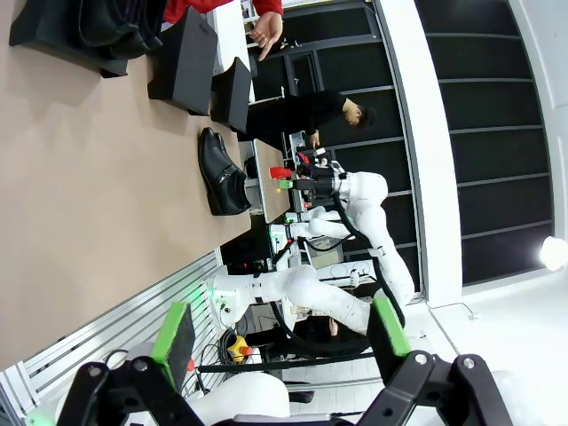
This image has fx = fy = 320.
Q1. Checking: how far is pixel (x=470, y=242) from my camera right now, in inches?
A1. 171.3 in

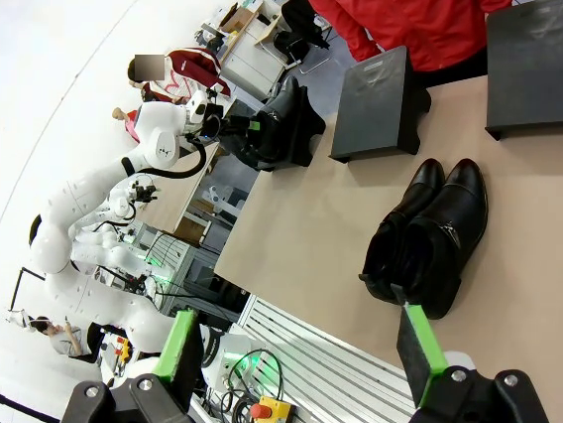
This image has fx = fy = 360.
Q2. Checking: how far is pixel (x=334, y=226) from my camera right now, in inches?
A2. 31.7 in

